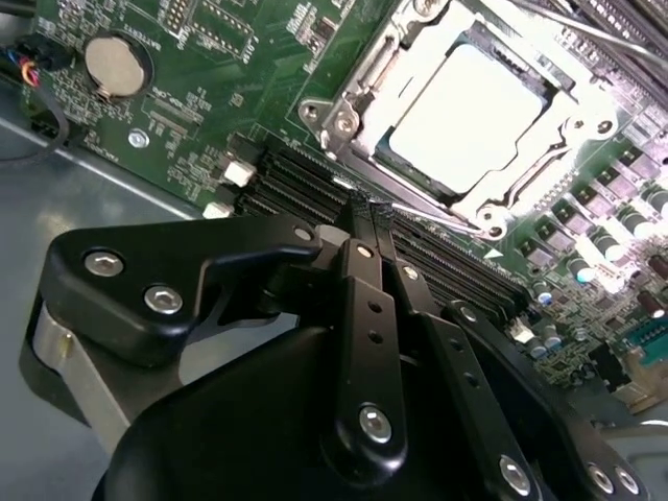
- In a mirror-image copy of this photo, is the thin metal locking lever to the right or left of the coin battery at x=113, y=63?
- Left
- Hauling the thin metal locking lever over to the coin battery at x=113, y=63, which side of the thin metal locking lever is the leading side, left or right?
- Left
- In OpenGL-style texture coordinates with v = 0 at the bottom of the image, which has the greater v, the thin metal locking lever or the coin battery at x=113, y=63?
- The coin battery
